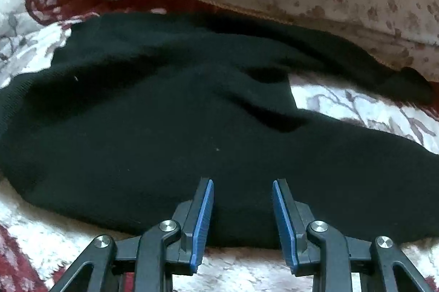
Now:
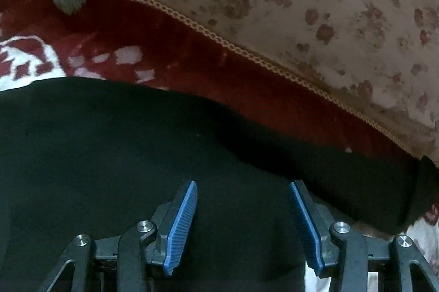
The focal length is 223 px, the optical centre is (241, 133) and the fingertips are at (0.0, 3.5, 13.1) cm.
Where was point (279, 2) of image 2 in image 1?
out of view
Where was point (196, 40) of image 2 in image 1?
[196, 3]
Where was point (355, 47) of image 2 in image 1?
out of view
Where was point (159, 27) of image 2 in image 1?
out of view
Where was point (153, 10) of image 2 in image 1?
out of view
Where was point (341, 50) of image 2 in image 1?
out of view
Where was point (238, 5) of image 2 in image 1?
out of view
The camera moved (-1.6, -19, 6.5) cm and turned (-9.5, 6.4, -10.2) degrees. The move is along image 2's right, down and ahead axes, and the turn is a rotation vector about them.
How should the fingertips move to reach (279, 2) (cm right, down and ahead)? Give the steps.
Same point in image 1: out of view, so can't triangulate
Estimated depth ≈ 19.7 cm
Right of the camera ≈ 3.8 cm
Down from the camera ≈ -13.4 cm
Offset = (right, down, depth) - fingertips = (3.8, -13.4, 19.7) - (0.0, 3.5, 13.1) = (3.8, -16.9, 6.6) cm
Would closing now pinch that exact spot? no
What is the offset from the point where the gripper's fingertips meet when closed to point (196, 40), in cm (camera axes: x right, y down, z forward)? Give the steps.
Same point in image 1: (196, 3)
Lens distortion: too large to triangulate
Estimated depth ≈ 21.7 cm
Right of the camera ≈ -4.8 cm
Down from the camera ≈ -9.8 cm
Offset = (right, down, depth) - fingertips = (-4.8, -9.8, 21.7) - (0.0, 3.5, 13.1) = (-4.8, -13.3, 8.6) cm
Would closing now pinch that exact spot? no
